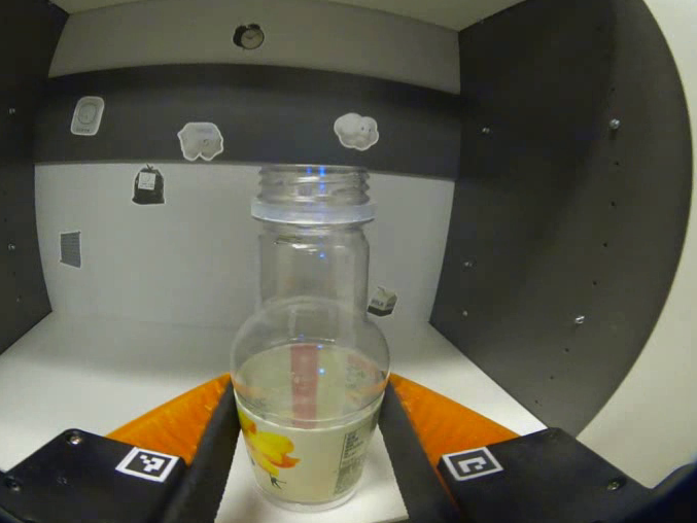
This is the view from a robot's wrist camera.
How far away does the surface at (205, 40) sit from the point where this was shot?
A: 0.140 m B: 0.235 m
B: 0.235 m
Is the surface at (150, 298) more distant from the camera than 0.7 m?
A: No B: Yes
A: No
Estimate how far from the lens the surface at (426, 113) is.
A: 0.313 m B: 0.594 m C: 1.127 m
A: 0.313 m
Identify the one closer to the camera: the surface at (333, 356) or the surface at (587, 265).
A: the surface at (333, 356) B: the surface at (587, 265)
A: the surface at (333, 356)
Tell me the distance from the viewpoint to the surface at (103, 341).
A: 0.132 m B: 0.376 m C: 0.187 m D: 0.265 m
D: 0.265 m
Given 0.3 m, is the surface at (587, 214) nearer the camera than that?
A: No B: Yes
B: Yes
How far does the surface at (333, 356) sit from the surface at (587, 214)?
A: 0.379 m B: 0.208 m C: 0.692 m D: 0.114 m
B: 0.208 m
